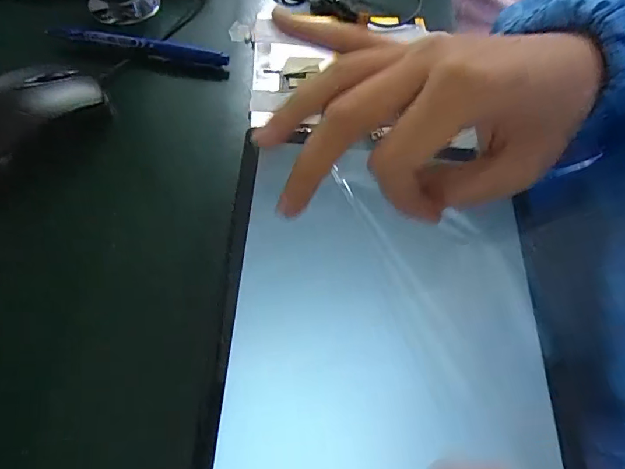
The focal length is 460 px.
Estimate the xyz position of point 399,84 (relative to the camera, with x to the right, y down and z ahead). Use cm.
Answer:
(3.2, -5.7, 17.6)

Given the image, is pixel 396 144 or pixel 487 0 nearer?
pixel 396 144

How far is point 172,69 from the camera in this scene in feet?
1.031

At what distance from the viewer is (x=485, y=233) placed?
221mm

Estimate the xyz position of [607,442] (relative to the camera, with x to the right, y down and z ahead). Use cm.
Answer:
(12.5, 8.8, 20.4)

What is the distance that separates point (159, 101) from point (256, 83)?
71mm

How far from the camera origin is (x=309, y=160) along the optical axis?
0.185 m

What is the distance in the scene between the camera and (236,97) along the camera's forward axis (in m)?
0.326

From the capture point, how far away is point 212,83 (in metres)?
0.322

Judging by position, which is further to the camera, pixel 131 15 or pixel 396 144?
pixel 131 15

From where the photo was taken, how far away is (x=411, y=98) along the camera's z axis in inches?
6.88

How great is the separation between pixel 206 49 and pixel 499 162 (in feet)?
0.717

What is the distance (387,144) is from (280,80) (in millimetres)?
166

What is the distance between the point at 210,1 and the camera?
36.1 cm

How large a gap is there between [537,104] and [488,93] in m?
0.024

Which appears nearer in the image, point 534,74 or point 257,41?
point 534,74

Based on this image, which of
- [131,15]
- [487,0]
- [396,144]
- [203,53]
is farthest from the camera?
[487,0]

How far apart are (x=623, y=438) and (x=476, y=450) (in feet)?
0.201

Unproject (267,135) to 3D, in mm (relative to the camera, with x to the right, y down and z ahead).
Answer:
(-19, -42, 195)

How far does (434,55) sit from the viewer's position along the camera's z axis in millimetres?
173

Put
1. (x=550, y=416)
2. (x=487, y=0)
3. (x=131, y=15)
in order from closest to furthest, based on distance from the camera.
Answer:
1. (x=550, y=416)
2. (x=131, y=15)
3. (x=487, y=0)

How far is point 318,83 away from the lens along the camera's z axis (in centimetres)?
18.5

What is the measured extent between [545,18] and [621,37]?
32 millimetres
